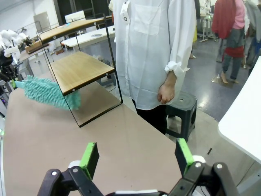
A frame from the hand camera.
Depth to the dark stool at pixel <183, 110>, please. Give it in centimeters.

115.0 cm

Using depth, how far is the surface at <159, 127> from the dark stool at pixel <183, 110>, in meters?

0.307 m

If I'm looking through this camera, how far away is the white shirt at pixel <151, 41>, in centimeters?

60.1 cm

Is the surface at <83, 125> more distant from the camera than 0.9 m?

No

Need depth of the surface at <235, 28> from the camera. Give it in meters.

1.483 m

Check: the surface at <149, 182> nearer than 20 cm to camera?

No

